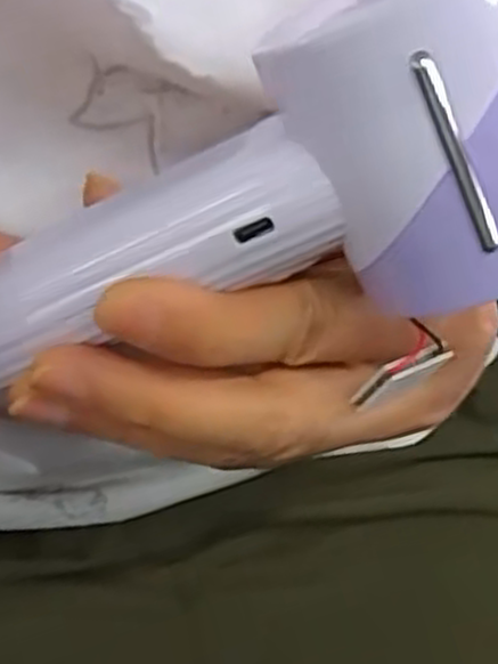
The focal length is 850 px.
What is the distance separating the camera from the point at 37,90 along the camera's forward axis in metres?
0.25

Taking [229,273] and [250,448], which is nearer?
[229,273]

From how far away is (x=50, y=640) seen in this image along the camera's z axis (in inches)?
13.51

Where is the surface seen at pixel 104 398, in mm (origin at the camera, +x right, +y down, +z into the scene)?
(-33, 16, 197)

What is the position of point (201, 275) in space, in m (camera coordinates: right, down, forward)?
(-0.010, -0.012, 0.189)

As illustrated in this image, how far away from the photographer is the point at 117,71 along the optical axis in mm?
255

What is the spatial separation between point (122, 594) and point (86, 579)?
1.7cm

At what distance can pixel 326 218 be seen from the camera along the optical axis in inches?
7.01

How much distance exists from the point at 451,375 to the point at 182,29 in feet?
0.36

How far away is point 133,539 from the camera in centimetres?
33.8

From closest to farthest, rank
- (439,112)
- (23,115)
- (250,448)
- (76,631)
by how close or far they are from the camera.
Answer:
(439,112) < (250,448) < (23,115) < (76,631)

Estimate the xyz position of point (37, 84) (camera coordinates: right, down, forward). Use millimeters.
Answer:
(-57, -65, 247)

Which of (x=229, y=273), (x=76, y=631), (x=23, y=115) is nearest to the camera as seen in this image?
(x=229, y=273)

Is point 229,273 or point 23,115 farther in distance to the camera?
point 23,115

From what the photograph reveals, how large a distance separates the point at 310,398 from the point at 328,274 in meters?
0.03

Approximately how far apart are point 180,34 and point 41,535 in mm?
210

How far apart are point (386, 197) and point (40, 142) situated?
123 mm

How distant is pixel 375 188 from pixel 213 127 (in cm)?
10.8

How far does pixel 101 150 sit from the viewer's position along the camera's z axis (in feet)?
0.86

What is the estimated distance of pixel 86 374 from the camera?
0.20 metres

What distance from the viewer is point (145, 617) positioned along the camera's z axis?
0.35 metres

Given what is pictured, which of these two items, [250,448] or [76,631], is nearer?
[250,448]

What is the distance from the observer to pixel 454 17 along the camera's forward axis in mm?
153
